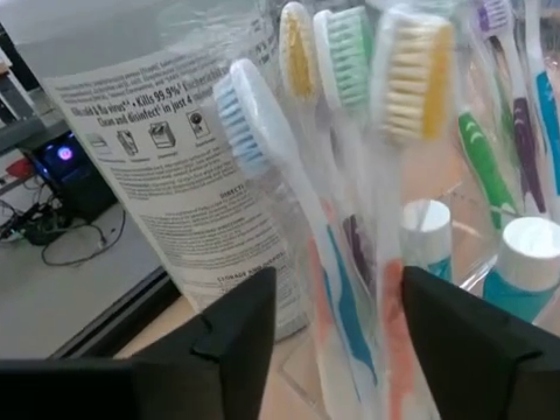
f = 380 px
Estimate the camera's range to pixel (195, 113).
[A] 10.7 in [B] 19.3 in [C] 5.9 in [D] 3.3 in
[C] 5.9 in
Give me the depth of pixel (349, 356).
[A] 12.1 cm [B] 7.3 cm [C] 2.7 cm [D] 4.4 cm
[A] 12.1 cm
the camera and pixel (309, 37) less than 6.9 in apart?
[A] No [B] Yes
[B] Yes
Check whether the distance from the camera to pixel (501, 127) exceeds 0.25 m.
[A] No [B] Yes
[A] No
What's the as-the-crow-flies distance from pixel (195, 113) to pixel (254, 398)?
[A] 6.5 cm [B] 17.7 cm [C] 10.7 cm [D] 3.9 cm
[C] 10.7 cm
